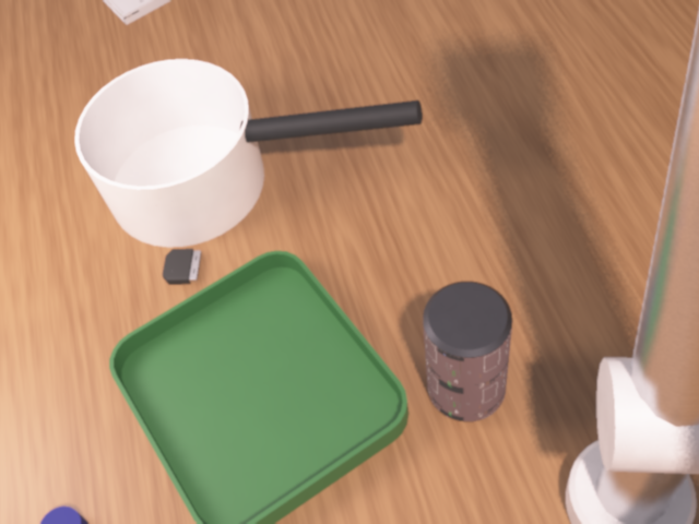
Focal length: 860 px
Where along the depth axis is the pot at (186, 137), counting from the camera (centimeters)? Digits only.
93.4

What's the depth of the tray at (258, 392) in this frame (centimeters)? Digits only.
75.0

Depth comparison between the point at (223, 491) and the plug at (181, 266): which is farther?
plug at (181, 266)

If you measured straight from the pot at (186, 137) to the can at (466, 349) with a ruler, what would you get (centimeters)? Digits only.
45.7

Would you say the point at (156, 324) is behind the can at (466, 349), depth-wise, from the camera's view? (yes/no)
yes

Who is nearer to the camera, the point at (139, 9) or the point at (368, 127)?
point at (368, 127)

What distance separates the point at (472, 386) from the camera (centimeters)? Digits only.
65.9

